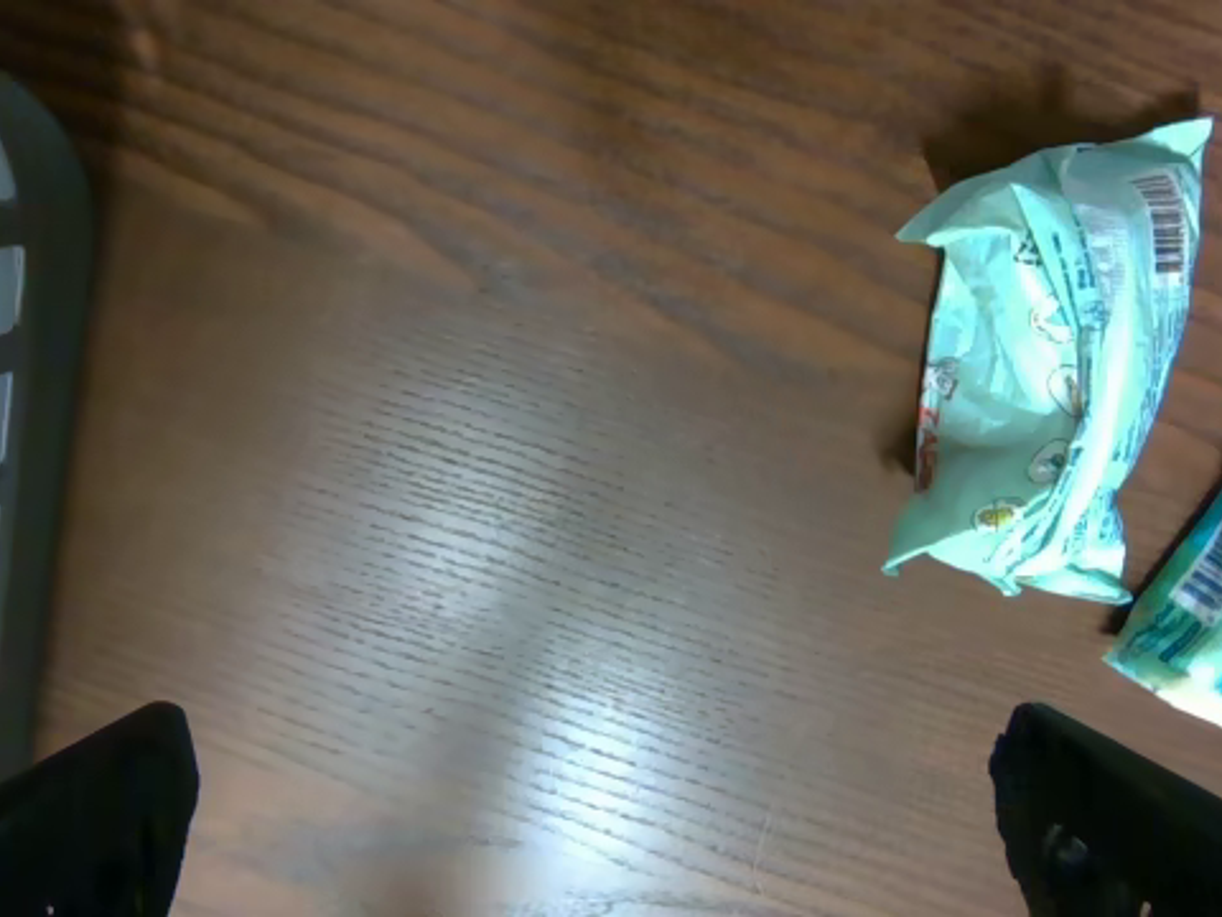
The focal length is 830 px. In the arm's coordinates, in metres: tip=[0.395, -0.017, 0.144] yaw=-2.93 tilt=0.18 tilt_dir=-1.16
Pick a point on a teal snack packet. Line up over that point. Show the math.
Teal snack packet: pixel (1067, 233)
Going straight down, the gripper lands at: (606, 432)
Offset right in the picture ≈ 0.102 m
Offset up in the picture ≈ 0.059 m
Picture right, in the arm's axes = (cos(yaw), sin(yaw)) = (cos(-2.93), sin(-2.93)) = (-0.978, -0.210)
Picture up, in the arm's axes = (-sin(yaw), cos(yaw)) = (0.210, -0.978)
Move = offset right × picture right + offset up × picture up = 0.102 × (-0.978, -0.210) + 0.059 × (0.210, -0.978) = (-0.087, -0.079) m
New position = tip + move = (0.395, -0.017) + (-0.087, -0.079) = (0.308, -0.096) m
Distance to move = √((-0.087)² + (-0.079)²) = 0.118 m
Lined up before the move (within 0.02 m)? 0.118 ≥ 0.02, so no
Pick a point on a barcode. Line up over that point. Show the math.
Barcode: pixel (1157, 187)
Going straight down, the gripper lands at: (606, 432)
Offset right in the picture ≈ 0.127 m
Offset up in the picture ≈ 0.070 m
Picture right, in the arm's axes = (cos(yaw), sin(yaw)) = (cos(-2.93), sin(-2.93)) = (-0.978, -0.210)
Picture up, in the arm's axes = (-sin(yaw), cos(yaw)) = (0.210, -0.978)
Move = offset right × picture right + offset up × picture up = 0.127 × (-0.978, -0.210) + 0.070 × (0.210, -0.978) = (-0.110, -0.095) m
New position = tip + move = (0.395, -0.017) + (-0.110, -0.095) = (0.285, -0.112) m
Distance to move = √((-0.110)² + (-0.095)²) = 0.145 m
Lined up before the move (within 0.02 m)? 0.145 ≥ 0.02, so no
